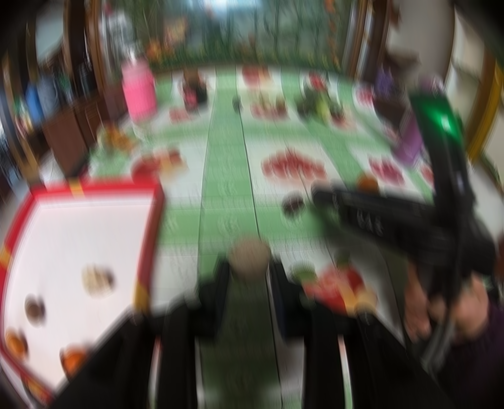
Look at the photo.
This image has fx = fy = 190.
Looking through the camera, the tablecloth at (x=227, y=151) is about twenty-eight centimetres away.
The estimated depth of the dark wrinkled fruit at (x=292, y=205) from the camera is twenty centimetres.
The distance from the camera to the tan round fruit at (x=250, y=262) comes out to eleven centimetres.
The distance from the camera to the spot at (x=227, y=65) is ninety-seven centimetres.
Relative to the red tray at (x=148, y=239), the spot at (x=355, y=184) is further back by ten centimetres.
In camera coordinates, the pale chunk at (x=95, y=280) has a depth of twelve centimetres.
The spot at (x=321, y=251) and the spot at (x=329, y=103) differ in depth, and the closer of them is the spot at (x=321, y=251).
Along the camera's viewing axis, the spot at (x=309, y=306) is seven centimetres out.
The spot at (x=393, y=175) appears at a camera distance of twenty-eight centimetres.
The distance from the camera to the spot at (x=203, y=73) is forty-six centimetres.
